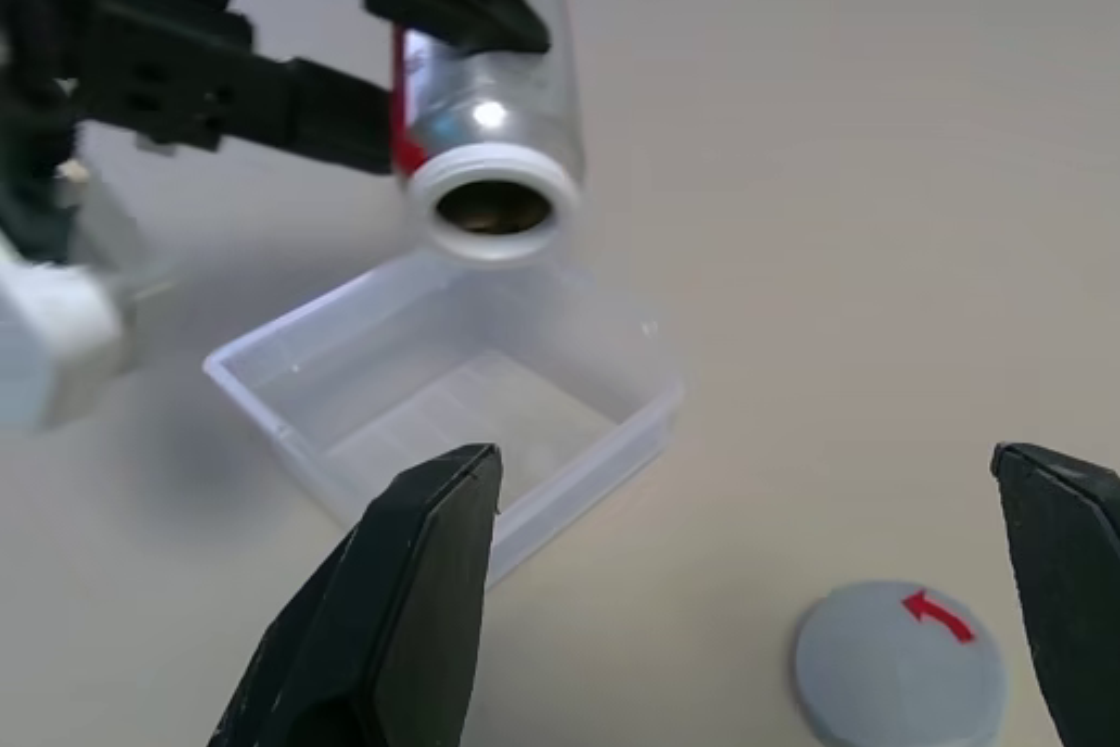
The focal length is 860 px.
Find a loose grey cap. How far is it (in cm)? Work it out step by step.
Location: (899, 674)
Opposite edges: (788, 672), (1005, 685)
Size in the image = sqrt((1005 - 788)^2 + (685 - 672)^2) = 217 px
Actual size: about 5.0 cm
Distance from the camera = focal length * actual size / size in the image = 860 * 5.0 / 217 = 19.8 cm
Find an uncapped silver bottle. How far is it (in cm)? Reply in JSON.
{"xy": [480, 100], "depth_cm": 22.2}
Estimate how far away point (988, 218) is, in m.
0.338
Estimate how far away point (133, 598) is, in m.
0.242
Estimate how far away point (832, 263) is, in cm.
32.5
